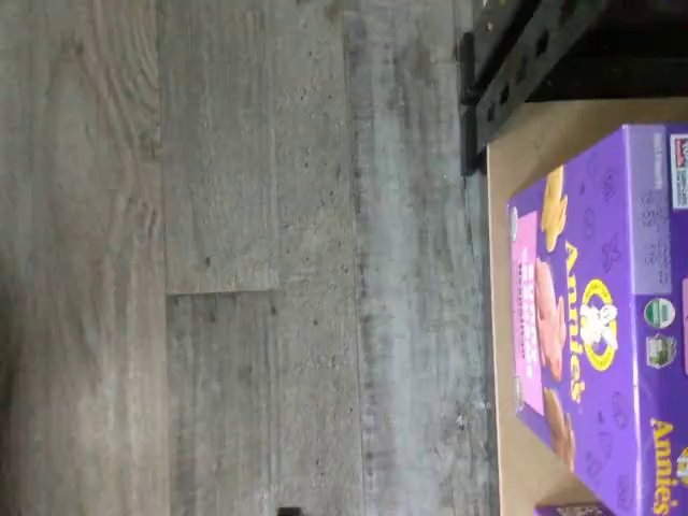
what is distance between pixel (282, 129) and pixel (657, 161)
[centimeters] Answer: 32.4 centimeters
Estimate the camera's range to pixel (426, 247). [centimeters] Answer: 48.9 centimeters
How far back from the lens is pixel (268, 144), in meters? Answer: 0.492 meters
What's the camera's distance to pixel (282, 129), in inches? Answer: 19.4 inches
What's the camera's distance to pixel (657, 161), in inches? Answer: 8.5 inches
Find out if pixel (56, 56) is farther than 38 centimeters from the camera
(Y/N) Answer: Y
